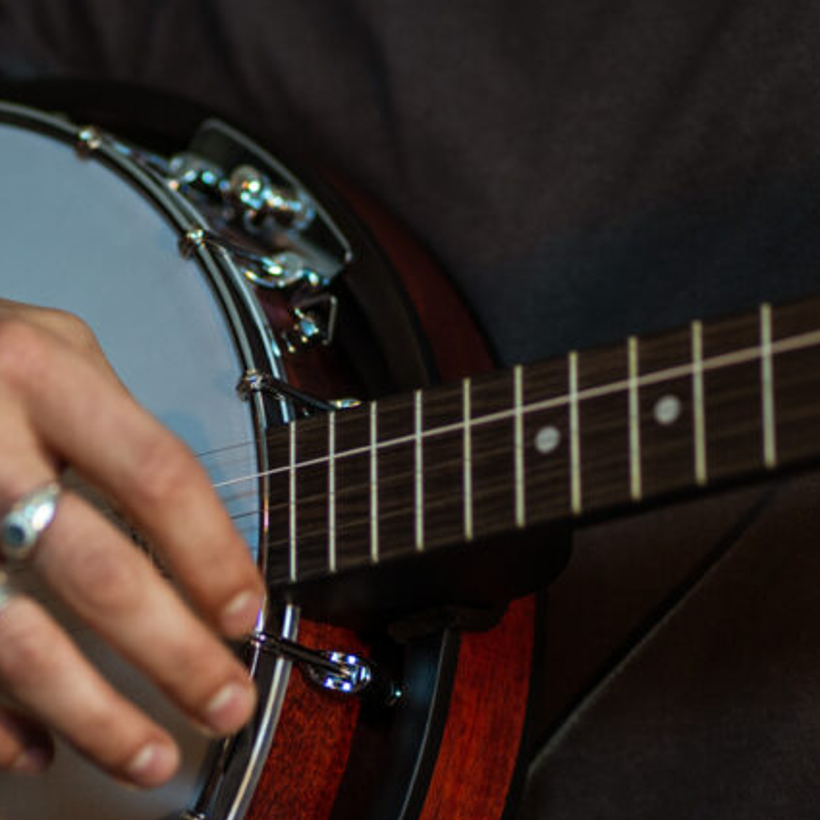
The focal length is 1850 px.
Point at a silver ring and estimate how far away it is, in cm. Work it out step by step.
Location: (27, 521)
Edges: (4, 554), (54, 483)
Span in pixels = √((54 − 4)² + (554 − 483)²) = 87 px
True span ≈ 2.3 cm
Depth = focal length × true span ÷ span in pixels = 1850 × 2.3 ÷ 87 = 48.9 cm
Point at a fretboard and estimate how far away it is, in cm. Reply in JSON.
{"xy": [562, 438], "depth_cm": 48.7}
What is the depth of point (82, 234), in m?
0.65
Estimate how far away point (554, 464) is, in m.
0.49
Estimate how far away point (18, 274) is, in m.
0.66
